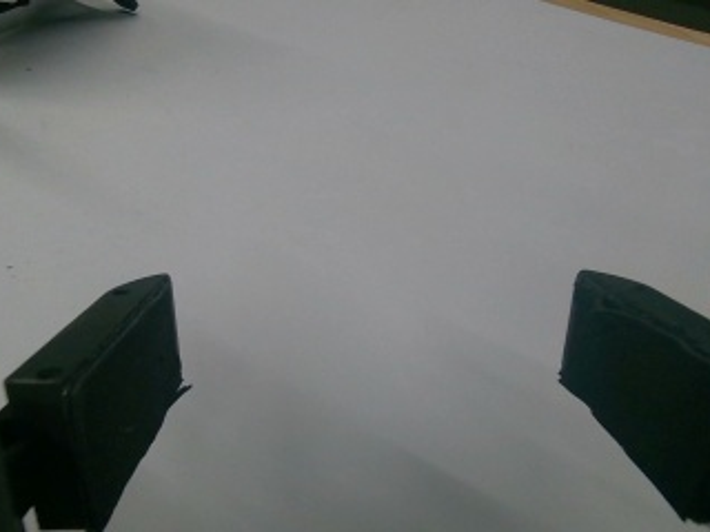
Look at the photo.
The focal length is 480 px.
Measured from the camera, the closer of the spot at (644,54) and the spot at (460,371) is the spot at (460,371).
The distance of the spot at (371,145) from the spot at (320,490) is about 14.7 cm.
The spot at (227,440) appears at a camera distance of 12.1 cm.
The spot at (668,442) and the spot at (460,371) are 7.4 cm apart.
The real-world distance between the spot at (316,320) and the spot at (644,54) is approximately 32.0 cm.
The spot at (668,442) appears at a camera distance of 7.3 cm.
